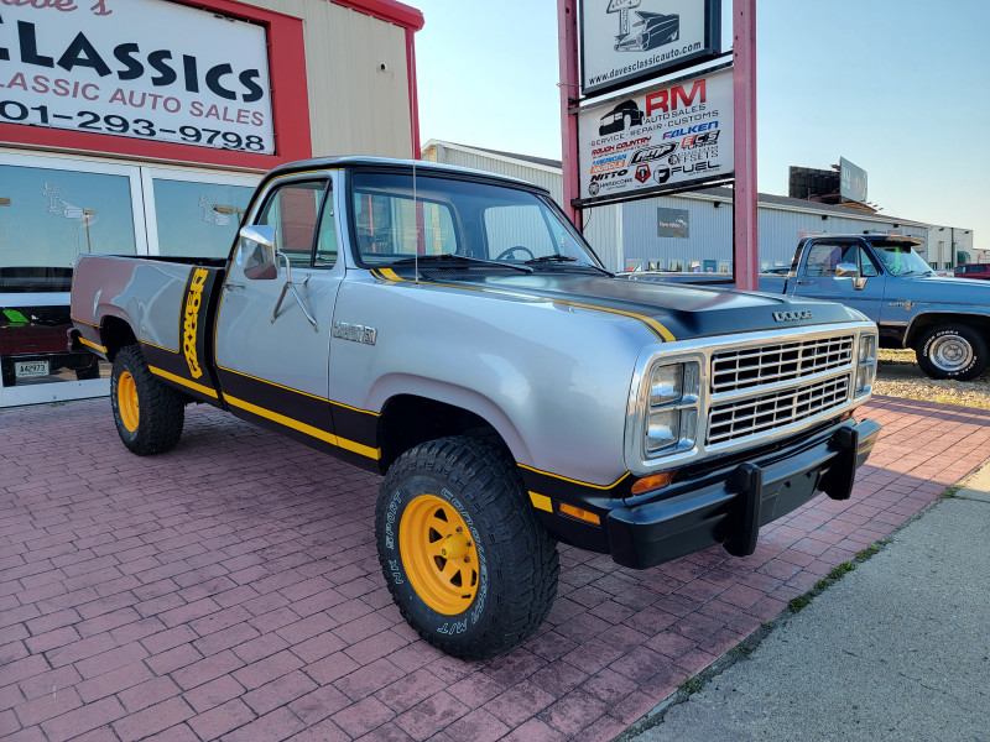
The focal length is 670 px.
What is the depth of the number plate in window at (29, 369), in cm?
714.5
